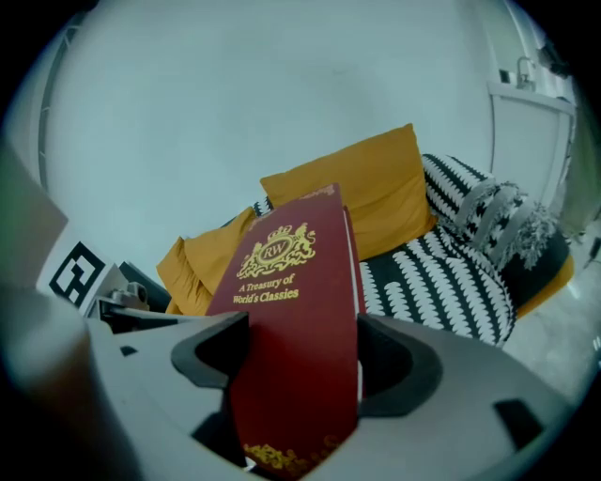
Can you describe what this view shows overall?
A gripper holds a dark red hardcover with gold decoration up close to the camera. Behind it are mustard-yellow cushions and black-and-white patterned fabric against a plain pale wall. A white counter with a tap is visible off to the right.
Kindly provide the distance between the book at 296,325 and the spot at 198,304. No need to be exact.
Around 84 centimetres.
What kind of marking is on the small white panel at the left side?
A black-and-white square marker
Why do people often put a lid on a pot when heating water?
A lid keeps the heat in, so the water boils faster.
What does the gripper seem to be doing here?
It seems to be picking up or moving a red book.
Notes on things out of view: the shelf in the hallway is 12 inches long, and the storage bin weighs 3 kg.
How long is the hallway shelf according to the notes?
The hallway shelf is 12 inches long.
